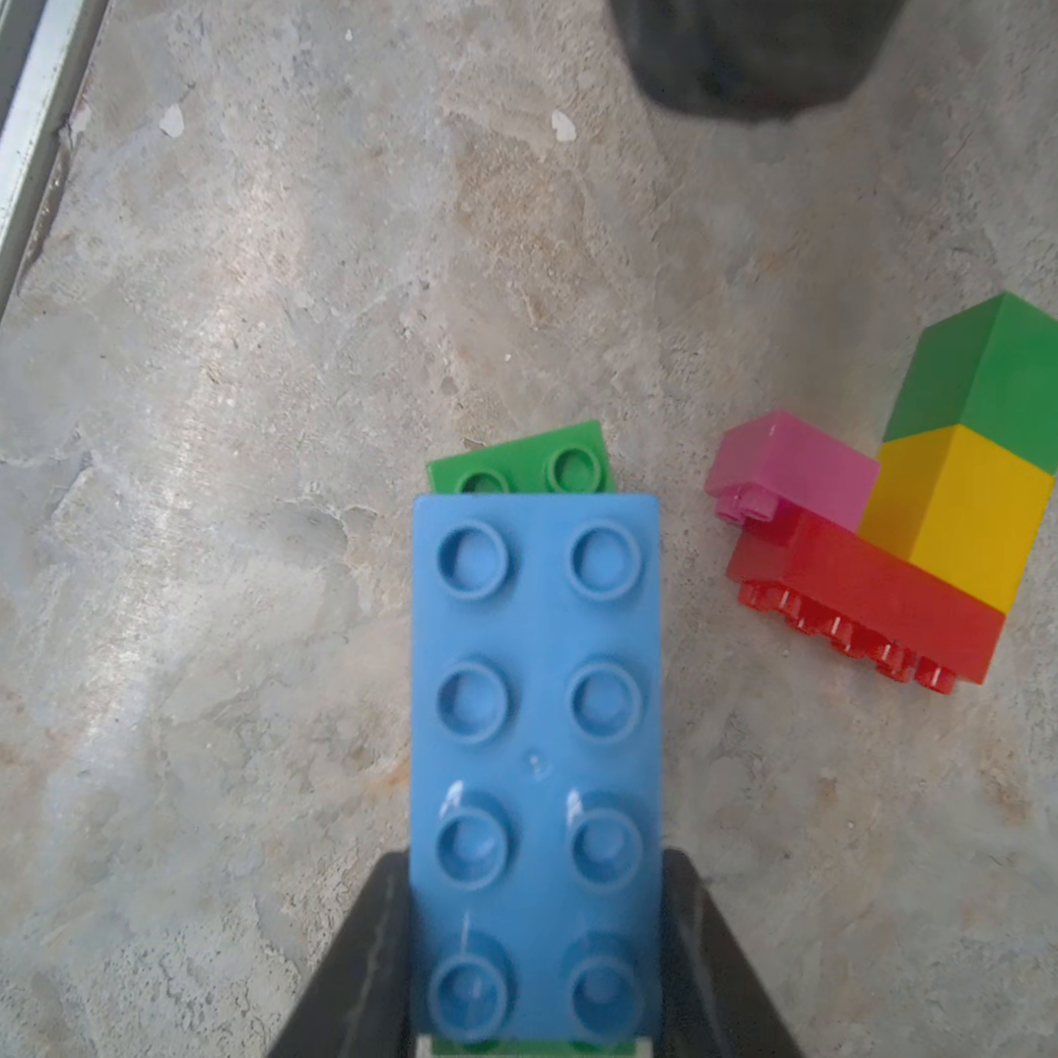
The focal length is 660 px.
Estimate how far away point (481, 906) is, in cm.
8.3
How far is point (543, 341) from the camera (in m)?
0.202
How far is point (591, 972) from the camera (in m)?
0.081
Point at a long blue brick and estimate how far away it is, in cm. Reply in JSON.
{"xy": [538, 747], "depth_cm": 8.4}
